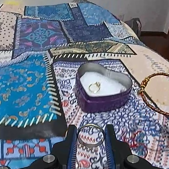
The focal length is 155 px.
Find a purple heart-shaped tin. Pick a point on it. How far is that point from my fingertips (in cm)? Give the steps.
Where the fingertips would meet: at (91, 131), depth ≈ 13.1 cm
Purple heart-shaped tin: at (117, 98), depth ≈ 23.9 cm
Forward = object depth − fingertip depth = 23.9 − 13.1 = 10.8 cm
Right of the fingertips ≈ 4.1 cm
Down from the fingertips ≈ -2.3 cm
Total distance = √(forward² + right² + down²) = √(10.8² + 4.1² + (-2.3)²) = 11.8 cm
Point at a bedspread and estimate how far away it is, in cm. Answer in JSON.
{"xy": [11, 89], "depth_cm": 26.5}
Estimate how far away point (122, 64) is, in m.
0.37
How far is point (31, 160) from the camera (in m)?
0.17
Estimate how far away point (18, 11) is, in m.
0.62
